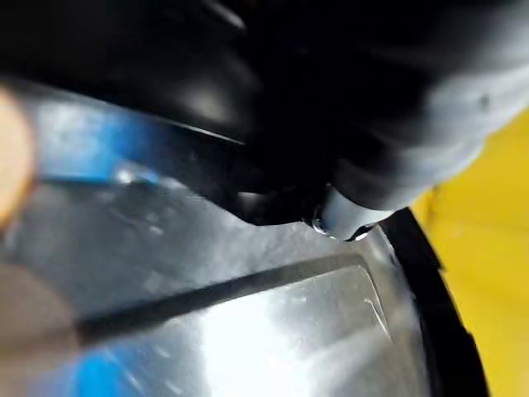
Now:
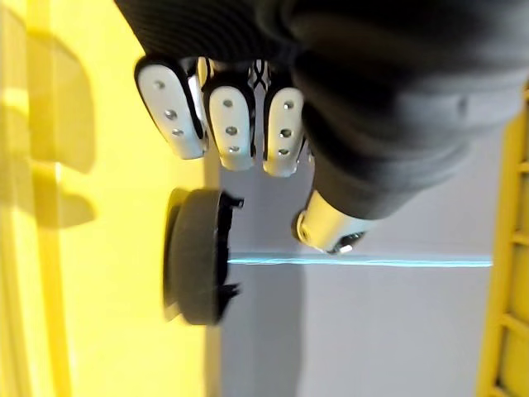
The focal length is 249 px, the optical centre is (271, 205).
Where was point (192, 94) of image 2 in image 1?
moved
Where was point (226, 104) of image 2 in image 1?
moved
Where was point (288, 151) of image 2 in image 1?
moved
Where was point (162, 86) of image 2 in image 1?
moved
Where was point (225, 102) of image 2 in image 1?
moved
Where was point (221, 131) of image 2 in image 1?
moved
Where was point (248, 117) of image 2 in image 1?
moved
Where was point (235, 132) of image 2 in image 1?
moved
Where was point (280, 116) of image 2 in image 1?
moved
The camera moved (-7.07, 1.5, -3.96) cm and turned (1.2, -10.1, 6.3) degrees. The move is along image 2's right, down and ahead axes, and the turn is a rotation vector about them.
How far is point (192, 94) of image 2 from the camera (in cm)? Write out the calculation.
In image 1: it moved, so can't triangulate
Depth by eye ≈ 11.3 cm
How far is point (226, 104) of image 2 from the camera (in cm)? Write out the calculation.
In image 1: it moved, so can't triangulate
Depth by eye ≈ 11.6 cm
